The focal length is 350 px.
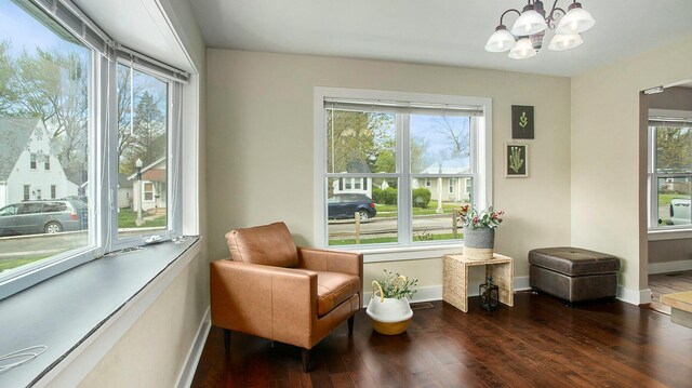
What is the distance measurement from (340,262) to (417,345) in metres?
0.85

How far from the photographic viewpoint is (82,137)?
1657 millimetres

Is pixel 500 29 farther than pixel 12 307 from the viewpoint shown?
Yes

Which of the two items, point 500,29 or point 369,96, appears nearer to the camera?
point 500,29

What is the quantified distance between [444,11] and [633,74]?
2.27 meters

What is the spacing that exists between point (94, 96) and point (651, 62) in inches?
174

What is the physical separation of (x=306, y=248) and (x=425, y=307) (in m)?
1.30

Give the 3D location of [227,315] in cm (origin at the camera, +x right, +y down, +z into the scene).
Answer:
(-81, 83, 239)

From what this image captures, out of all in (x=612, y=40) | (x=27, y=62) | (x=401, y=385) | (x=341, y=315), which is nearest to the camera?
(x=27, y=62)

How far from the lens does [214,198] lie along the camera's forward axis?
123 inches

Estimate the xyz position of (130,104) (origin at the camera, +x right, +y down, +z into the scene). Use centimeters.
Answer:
(-125, -52, 203)

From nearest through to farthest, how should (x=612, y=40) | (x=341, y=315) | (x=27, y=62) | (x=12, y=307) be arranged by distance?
(x=12, y=307) → (x=27, y=62) → (x=341, y=315) → (x=612, y=40)

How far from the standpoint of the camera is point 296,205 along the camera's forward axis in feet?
10.8

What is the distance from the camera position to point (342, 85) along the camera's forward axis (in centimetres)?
336

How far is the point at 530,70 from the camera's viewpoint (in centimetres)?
377

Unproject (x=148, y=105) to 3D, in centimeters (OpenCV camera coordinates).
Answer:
(-128, -57, 225)

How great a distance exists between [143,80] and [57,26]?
0.73 meters

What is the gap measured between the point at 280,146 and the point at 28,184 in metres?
2.08

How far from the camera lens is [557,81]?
3.98 meters

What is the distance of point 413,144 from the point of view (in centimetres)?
365

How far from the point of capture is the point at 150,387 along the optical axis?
4.86ft

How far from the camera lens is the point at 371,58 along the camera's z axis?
3.39 metres

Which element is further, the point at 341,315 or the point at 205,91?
the point at 205,91
